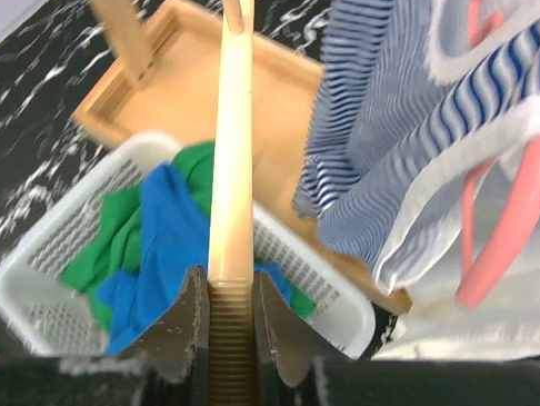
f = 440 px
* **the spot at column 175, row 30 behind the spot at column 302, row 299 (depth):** 16.0 centimetres
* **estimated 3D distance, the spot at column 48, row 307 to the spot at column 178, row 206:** 19.6 centimetres
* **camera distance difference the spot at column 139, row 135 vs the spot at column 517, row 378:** 46.8 centimetres
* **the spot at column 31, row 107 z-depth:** 63.4 centimetres
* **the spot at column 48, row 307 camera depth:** 47.8 centimetres
